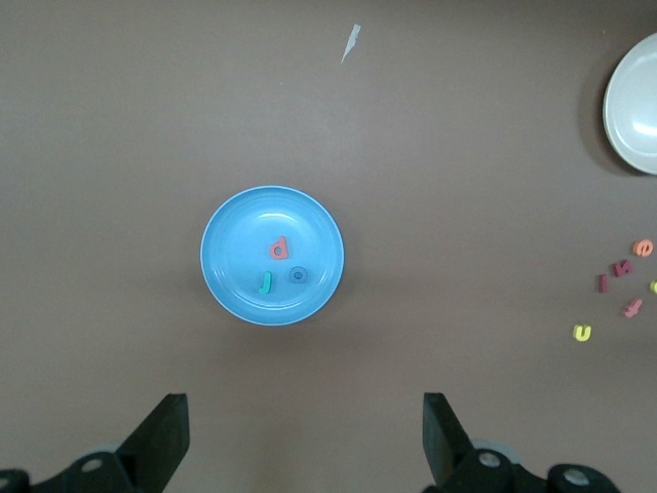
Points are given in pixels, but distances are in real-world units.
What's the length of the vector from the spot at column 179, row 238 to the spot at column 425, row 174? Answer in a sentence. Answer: The straight-line distance between the spot at column 179, row 238 and the spot at column 425, row 174 is 0.367 meters.
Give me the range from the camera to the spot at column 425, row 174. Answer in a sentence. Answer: In camera coordinates, the spot at column 425, row 174 has a depth of 0.579 meters.
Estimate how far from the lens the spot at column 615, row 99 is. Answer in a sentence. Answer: The distance from the camera to the spot at column 615, row 99 is 0.565 meters.
